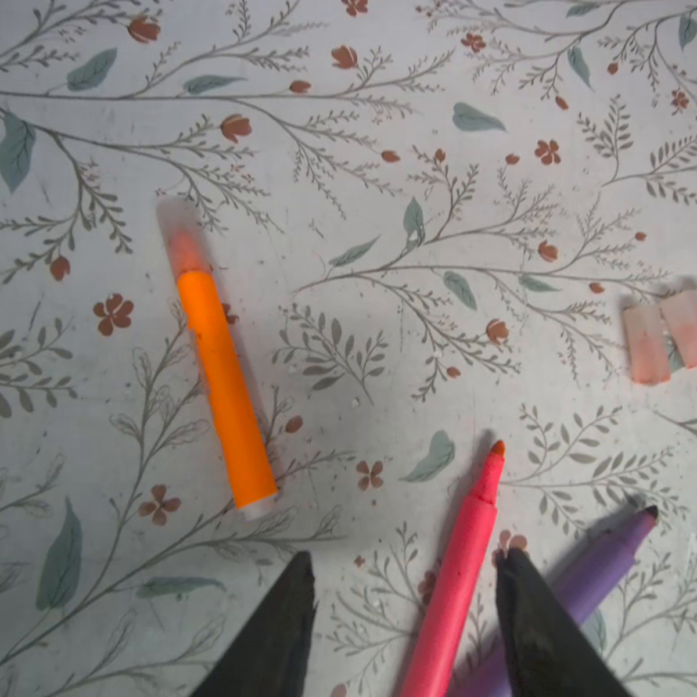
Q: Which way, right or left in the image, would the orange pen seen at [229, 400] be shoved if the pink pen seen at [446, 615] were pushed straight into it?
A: left
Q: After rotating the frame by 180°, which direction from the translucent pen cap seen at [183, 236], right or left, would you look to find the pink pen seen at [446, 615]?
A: left
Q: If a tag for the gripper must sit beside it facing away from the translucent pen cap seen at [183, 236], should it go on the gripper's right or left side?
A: right
